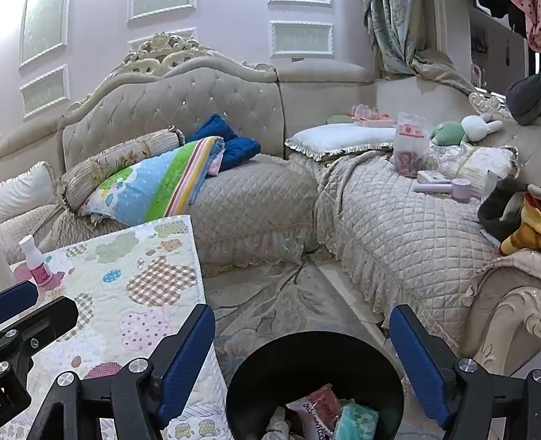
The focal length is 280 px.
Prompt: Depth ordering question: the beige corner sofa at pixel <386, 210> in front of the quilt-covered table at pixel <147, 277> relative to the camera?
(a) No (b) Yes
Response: (a)

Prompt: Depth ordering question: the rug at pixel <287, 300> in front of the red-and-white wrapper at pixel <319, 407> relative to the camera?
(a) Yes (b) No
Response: (b)

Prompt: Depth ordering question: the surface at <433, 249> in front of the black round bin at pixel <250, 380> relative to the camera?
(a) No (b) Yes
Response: (a)

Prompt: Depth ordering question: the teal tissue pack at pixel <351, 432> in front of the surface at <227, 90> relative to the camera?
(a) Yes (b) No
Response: (a)

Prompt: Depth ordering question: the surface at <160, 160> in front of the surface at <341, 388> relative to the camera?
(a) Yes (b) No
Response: (b)

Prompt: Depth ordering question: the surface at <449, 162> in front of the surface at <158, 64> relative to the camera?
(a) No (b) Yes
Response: (b)

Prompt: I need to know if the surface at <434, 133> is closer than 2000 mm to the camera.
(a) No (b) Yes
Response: (b)

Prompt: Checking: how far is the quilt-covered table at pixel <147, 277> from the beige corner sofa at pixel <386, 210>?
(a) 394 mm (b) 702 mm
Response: (b)

